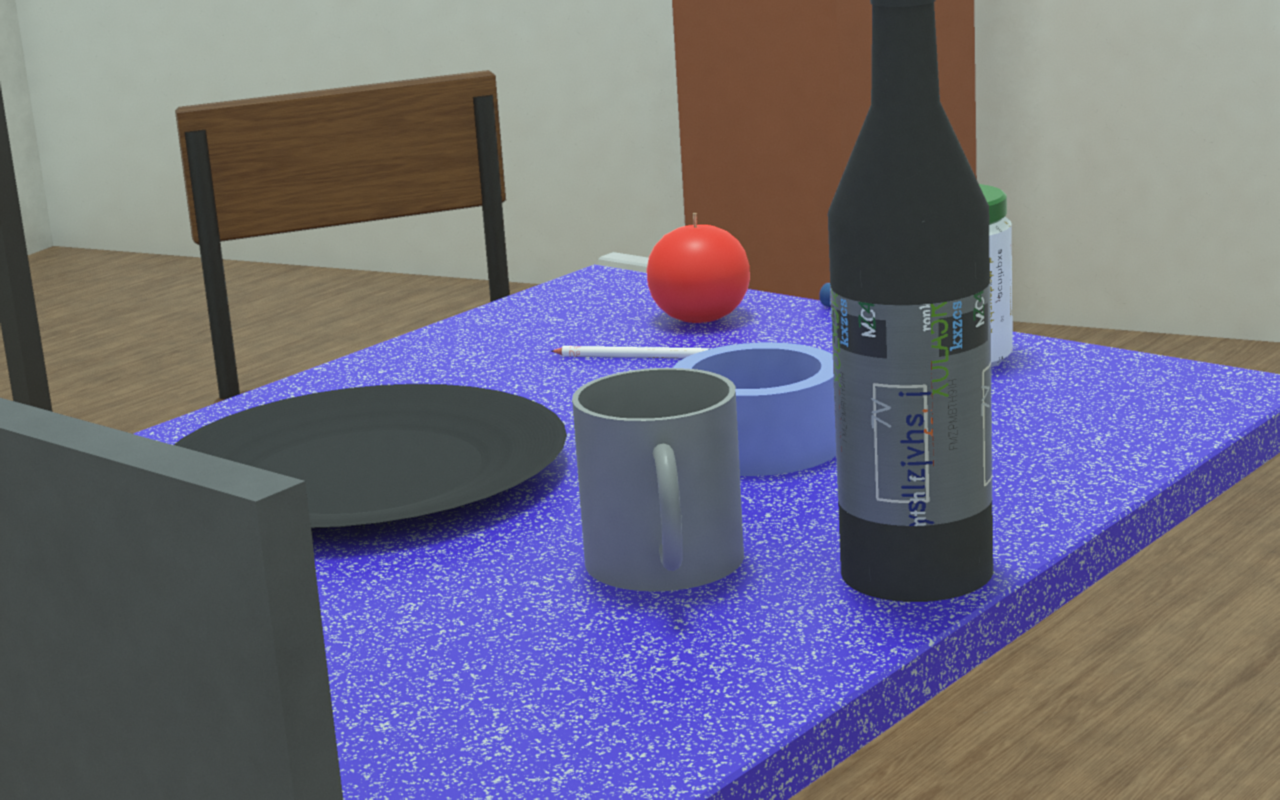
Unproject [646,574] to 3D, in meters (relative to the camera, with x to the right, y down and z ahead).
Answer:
(0.003, 0.087, 1.079)

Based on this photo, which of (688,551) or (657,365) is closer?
(688,551)

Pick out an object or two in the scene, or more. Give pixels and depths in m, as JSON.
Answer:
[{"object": "pen", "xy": [627, 352], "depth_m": 1.446}, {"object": "mug", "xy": [659, 478], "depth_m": 1.032}]

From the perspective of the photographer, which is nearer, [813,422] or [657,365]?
[813,422]

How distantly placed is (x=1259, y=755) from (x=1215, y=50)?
185.4cm

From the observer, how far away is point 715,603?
1.06 metres

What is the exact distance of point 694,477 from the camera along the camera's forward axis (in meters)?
1.07

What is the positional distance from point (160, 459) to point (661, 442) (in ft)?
1.29

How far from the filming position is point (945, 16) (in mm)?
3567

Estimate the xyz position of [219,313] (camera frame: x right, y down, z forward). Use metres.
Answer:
(-0.551, -0.113, 2.837)

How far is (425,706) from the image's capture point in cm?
97.6

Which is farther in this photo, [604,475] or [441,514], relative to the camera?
[441,514]

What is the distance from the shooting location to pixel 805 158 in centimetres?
344.8

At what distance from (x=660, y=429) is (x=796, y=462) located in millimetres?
191

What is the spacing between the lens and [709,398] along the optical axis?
111.9cm

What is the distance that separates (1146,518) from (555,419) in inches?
13.78

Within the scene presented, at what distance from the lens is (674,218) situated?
4.83 meters

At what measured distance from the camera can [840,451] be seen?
41.50 inches
